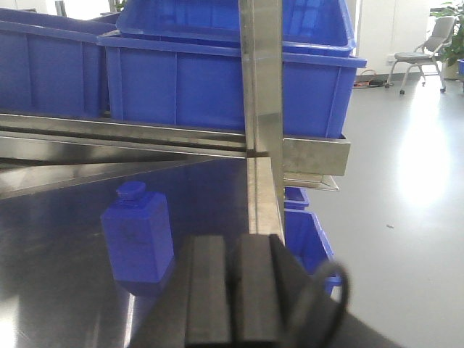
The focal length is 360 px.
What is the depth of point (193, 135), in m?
0.654
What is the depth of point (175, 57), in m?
0.625
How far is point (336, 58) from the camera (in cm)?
61.0
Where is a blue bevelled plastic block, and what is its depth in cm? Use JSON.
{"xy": [135, 220], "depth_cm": 30.3}
